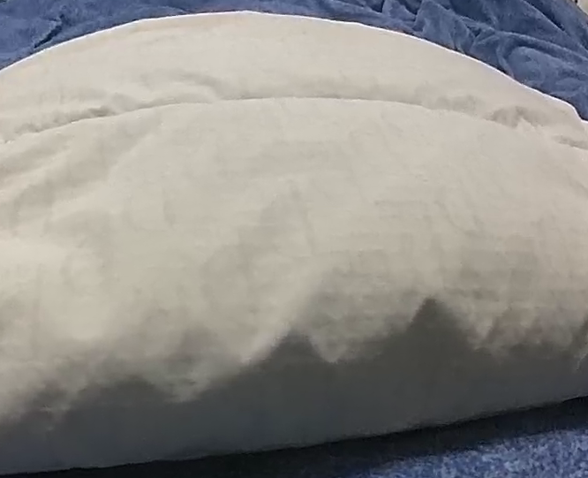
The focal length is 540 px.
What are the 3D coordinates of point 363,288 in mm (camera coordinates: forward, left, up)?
(137, -17, -12)

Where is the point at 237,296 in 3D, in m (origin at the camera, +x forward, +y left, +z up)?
(0.127, 0.013, -0.013)

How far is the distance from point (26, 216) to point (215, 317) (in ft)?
0.21

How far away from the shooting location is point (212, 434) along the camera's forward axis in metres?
0.13

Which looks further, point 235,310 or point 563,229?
point 563,229

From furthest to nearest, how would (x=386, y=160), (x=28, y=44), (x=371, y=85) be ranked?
(x=28, y=44) → (x=371, y=85) → (x=386, y=160)

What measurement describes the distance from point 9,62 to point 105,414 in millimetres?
633

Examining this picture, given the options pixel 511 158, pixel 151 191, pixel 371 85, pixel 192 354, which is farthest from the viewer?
pixel 371 85

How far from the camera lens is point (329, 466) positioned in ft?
0.50

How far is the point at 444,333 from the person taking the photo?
144 mm

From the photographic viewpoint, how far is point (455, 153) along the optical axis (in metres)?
0.18

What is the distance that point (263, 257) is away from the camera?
5.28 inches

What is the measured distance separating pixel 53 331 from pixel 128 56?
0.496 ft

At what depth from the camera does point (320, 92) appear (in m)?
0.21

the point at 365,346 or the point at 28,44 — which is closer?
the point at 365,346

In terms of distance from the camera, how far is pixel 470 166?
0.578 feet

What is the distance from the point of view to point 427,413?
153 mm

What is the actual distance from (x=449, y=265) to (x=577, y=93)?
698 mm

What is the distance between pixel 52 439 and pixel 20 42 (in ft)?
2.67

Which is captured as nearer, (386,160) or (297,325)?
(297,325)

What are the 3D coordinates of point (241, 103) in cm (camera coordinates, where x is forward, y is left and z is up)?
(18.2, 1.6, 4.6)

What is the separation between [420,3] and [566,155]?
2.838ft

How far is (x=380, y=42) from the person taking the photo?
0.897 feet
